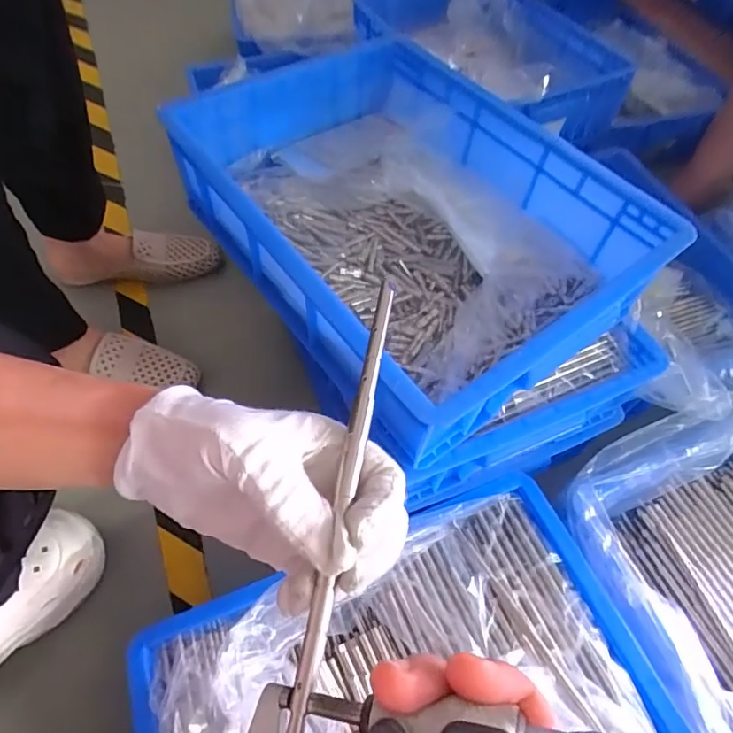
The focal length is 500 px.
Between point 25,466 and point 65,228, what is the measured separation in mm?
526

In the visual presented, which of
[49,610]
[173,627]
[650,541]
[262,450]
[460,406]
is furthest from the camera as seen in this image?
[650,541]

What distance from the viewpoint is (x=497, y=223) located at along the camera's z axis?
512 millimetres

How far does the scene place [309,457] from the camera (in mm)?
216

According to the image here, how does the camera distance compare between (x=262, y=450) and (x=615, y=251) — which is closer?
(x=262, y=450)

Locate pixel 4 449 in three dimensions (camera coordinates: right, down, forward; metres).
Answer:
(-0.162, 0.037, 0.226)

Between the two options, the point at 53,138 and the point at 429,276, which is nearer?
the point at 429,276

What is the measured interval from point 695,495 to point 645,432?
0.342 ft

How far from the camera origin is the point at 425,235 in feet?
1.701

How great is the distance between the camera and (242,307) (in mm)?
791

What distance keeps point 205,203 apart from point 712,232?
26.72 inches

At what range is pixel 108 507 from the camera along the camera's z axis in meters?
0.576

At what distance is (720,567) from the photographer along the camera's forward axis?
0.530 metres

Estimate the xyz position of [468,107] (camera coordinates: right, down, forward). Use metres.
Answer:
(0.106, -0.269, 0.523)

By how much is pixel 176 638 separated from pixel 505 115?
22.62 inches

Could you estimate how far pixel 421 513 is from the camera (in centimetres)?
49.8

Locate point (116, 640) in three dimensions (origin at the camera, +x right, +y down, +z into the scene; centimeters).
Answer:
(-27.7, 30.3, 55.6)

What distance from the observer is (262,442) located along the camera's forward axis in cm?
19.3

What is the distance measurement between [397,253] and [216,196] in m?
0.178

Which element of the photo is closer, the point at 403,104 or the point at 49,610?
the point at 49,610

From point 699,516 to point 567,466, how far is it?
5.68 inches

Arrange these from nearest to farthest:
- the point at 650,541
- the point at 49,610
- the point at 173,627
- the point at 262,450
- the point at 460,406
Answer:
1. the point at 262,450
2. the point at 460,406
3. the point at 173,627
4. the point at 49,610
5. the point at 650,541

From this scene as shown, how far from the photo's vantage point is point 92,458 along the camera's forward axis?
0.756 feet
